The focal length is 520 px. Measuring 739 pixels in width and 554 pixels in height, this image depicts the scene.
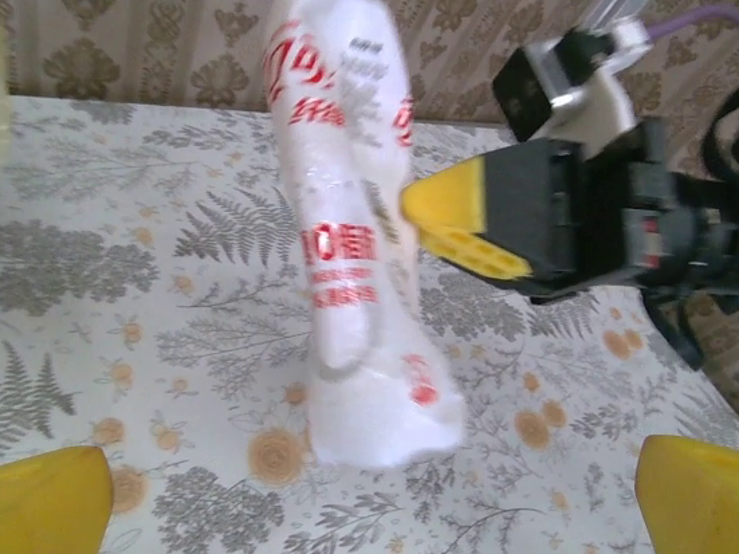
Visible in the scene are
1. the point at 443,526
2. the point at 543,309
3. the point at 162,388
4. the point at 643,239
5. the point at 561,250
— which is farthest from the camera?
the point at 543,309

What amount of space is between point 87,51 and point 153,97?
0.083 m

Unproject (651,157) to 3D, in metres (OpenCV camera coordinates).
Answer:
(0.113, -0.048, 0.209)

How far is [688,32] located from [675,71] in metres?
0.051

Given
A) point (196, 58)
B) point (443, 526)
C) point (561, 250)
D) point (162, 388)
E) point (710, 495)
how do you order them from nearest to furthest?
point (710, 495) < point (561, 250) < point (162, 388) < point (443, 526) < point (196, 58)

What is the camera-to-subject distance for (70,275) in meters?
0.398

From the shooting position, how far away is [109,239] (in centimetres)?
43.2

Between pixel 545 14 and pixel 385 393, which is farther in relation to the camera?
pixel 545 14

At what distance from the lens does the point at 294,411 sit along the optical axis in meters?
0.414

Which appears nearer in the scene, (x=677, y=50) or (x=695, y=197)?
(x=695, y=197)

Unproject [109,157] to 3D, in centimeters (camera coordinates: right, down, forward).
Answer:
(-24.4, -11.2, 48.3)

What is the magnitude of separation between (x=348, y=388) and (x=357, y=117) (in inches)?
4.50

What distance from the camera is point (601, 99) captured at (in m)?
0.249

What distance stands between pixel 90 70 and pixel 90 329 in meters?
0.283

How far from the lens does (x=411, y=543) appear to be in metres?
0.391

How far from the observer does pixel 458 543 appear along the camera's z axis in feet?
1.337

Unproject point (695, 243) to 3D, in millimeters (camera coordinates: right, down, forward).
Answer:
(147, -15, 236)

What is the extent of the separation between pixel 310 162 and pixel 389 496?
312mm

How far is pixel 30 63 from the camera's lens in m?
0.474

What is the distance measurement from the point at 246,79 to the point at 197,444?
1.382ft

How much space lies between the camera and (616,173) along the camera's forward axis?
21.6cm

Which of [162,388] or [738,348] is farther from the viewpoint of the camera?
[738,348]

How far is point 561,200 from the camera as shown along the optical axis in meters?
0.231
